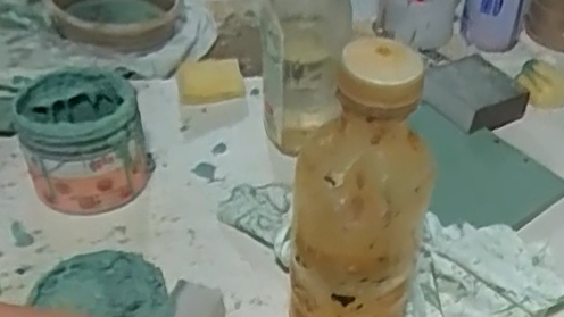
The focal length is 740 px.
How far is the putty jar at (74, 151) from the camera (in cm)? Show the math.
Opposite edges: (81, 68), (81, 215)
True span ≈ 10.7 cm
Apparent span = 215 − 68 = 147 px
Depth = focal length × true span / apparent span = 740 × 10.7 / 147 = 53.9 cm
